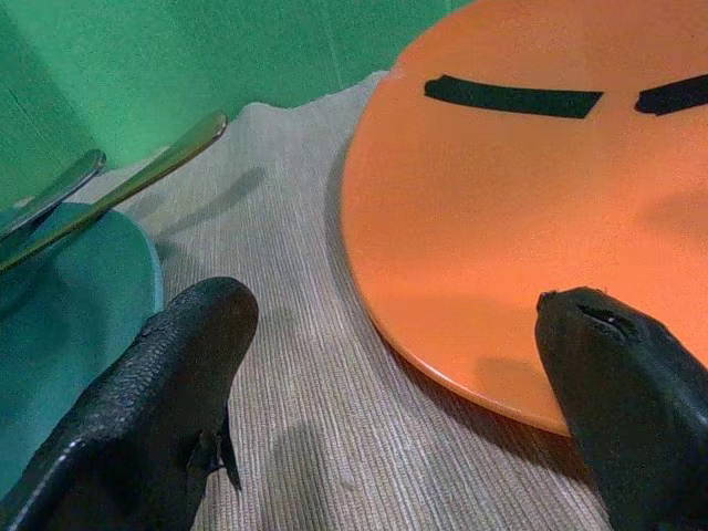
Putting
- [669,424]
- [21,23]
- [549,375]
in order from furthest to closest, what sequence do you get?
[21,23] → [549,375] → [669,424]

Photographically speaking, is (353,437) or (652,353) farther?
(353,437)

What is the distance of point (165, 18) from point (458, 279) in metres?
0.234

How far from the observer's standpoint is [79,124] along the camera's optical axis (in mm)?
278

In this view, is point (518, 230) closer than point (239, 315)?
No

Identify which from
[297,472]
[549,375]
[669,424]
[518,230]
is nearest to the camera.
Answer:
[669,424]

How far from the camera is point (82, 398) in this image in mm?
65

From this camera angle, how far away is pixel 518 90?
8.38 inches

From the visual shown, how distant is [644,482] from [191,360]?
2.80 inches

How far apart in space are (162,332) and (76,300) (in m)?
0.114

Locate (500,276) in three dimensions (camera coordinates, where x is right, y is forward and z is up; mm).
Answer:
(45, 138, -3)

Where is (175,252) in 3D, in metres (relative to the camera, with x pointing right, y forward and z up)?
(-0.081, 0.207, 0.007)

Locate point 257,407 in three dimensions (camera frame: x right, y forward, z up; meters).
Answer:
(-0.028, 0.133, -0.041)

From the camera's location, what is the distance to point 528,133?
0.190m

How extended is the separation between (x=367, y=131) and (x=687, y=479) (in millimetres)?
178

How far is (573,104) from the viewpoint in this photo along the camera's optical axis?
19.5 cm

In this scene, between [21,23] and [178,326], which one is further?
[21,23]

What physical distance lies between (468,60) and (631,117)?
0.302ft

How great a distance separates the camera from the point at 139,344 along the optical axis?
0.075m

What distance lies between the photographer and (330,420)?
0.408ft

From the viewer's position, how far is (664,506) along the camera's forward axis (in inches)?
2.49

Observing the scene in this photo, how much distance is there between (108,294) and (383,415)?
0.101 m

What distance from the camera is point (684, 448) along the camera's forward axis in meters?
0.061
